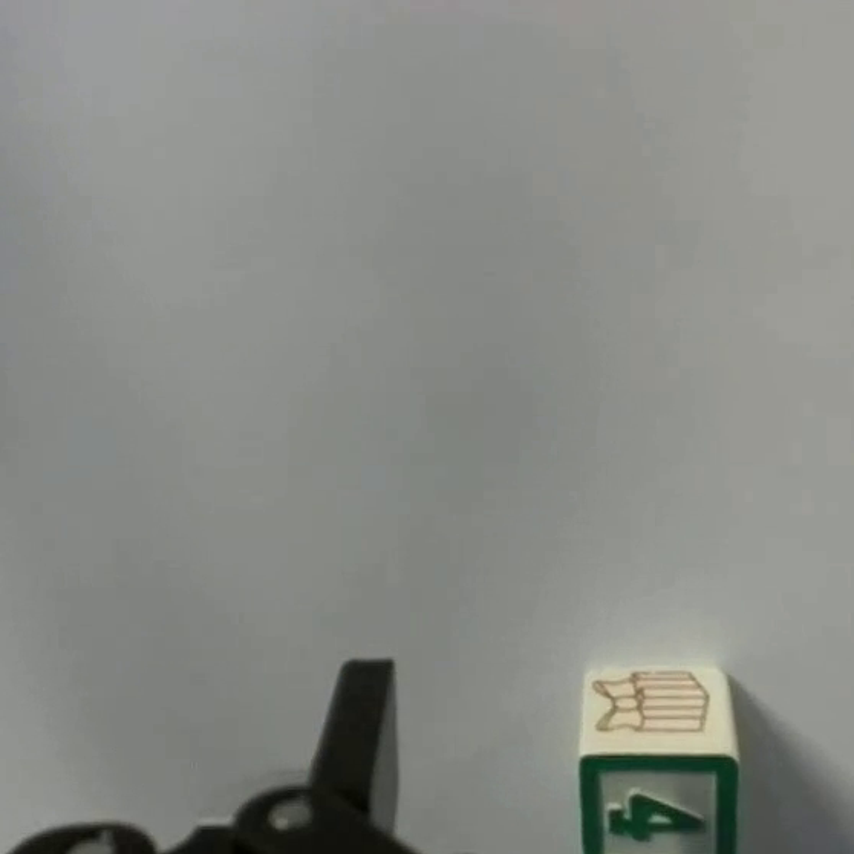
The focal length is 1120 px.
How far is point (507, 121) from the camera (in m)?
0.19
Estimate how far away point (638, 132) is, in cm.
18.6
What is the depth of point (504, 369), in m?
0.21
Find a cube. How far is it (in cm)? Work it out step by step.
Location: (657, 729)
Endpoints: (580, 770), (738, 770)
Size in pixels = 738 − 580 = 158 px
Actual size ≈ 2.8 cm
Distance = focal length × actual size / size in pixels = 1120 × 2.8 / 158 = 19.8 cm
